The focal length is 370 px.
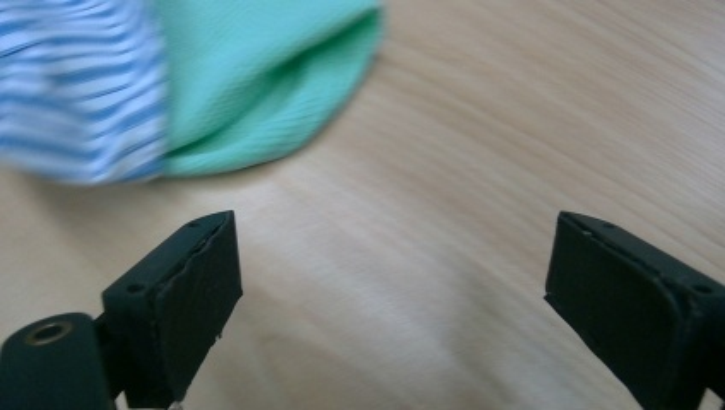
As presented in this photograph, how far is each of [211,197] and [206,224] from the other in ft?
0.171

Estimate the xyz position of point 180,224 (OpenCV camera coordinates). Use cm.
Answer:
(-6.2, 0.7, 12.6)

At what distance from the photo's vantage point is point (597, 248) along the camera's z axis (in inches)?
2.96

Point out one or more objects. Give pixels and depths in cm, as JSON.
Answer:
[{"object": "cloth", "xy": [223, 84], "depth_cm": 14.2}]

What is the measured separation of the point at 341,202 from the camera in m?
0.132

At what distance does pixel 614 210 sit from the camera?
136 millimetres

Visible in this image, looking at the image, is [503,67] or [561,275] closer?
[561,275]

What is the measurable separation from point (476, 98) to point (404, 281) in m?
0.084

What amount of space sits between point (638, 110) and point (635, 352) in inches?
5.09

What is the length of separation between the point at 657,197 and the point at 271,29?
16.2cm

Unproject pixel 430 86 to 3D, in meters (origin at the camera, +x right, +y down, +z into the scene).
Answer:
(0.029, -0.050, 0.156)

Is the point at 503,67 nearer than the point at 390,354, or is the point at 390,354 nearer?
the point at 390,354

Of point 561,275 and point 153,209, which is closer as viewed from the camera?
point 561,275

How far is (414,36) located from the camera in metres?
0.168

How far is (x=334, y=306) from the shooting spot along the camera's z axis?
0.383ft

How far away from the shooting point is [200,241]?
0.076 m

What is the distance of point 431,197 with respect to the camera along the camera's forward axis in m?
0.134

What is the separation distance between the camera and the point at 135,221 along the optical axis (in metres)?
0.127
